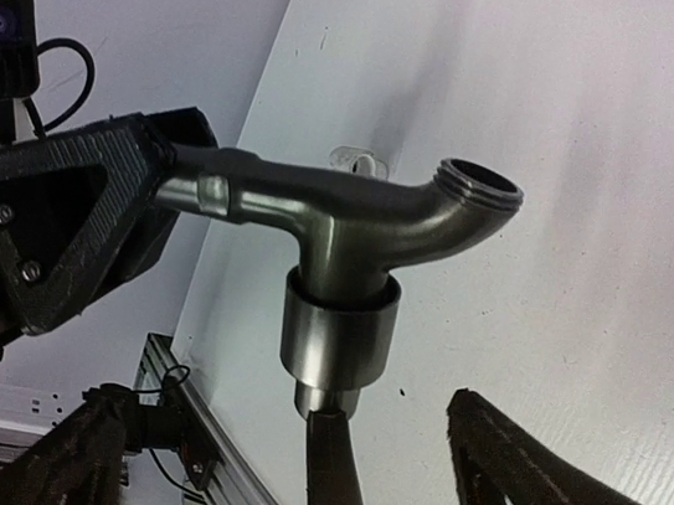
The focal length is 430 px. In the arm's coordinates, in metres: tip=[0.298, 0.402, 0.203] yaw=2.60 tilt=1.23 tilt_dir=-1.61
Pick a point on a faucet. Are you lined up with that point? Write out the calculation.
Faucet: at (360, 226)
Spot straight below the gripper: (337, 420)
Offset right in the image ≈ 0.030 m
Offset up in the image ≈ 0.039 m
Image right, in the arm's axes = (cos(yaw), sin(yaw)) = (cos(2.60), sin(2.60)) = (-0.857, 0.516)
Image up, in the arm's axes = (-sin(yaw), cos(yaw)) = (-0.516, -0.857)
Move = offset right * image right + offset up * image up = 0.030 * (-0.857, 0.516) + 0.039 * (-0.516, -0.857) = (-0.046, -0.018) m
Goal = tip + move = (0.298, 0.402) + (-0.046, -0.018) = (0.252, 0.384) m
Length of the move = sqrt((-0.046)^2 + (-0.018)^2) = 0.049 m
Lined up (within 0.02 m)? 0.049 >= 0.02, so no
